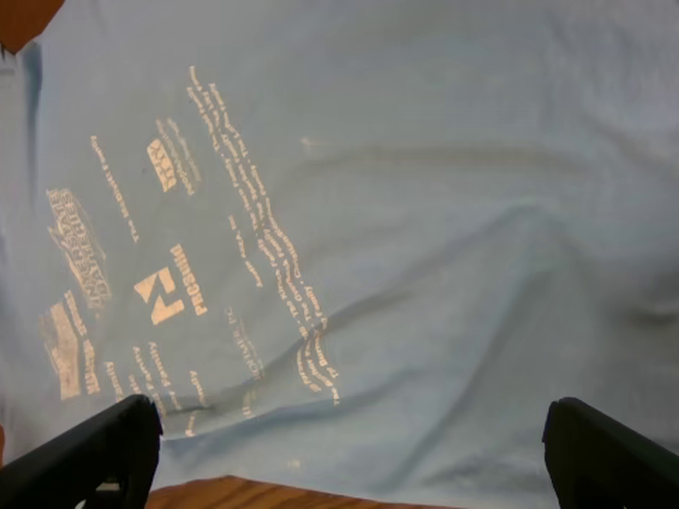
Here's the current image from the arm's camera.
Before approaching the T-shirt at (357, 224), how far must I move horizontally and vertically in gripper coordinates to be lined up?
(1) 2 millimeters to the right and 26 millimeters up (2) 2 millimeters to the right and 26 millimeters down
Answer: 2
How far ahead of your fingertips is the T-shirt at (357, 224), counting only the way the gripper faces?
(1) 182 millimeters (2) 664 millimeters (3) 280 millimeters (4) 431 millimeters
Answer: 1
